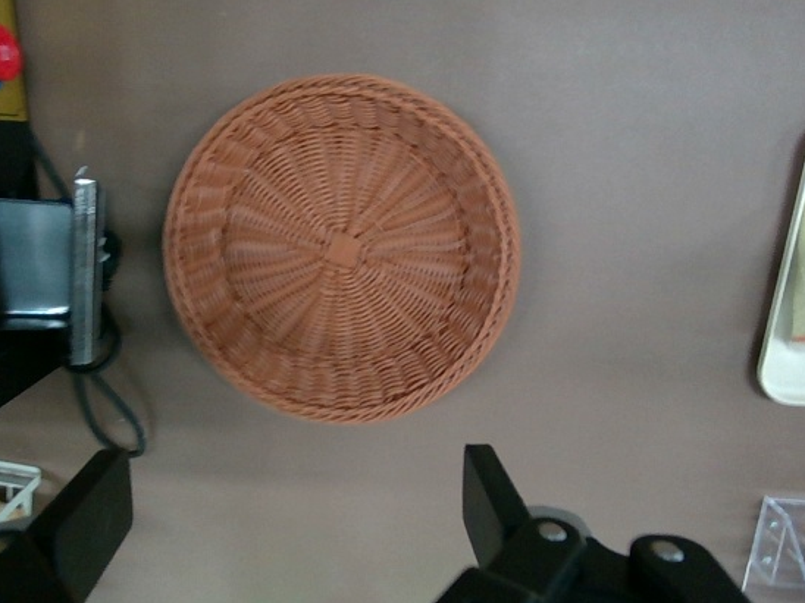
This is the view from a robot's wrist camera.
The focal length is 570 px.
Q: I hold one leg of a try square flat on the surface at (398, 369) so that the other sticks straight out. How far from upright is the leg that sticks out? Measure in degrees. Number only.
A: 45
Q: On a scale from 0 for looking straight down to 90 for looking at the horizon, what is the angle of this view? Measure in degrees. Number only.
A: 16
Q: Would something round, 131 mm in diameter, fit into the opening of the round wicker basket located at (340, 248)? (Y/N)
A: Y
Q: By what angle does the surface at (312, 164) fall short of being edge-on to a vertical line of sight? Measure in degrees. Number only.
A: 88
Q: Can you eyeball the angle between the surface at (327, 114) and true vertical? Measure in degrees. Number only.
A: 33
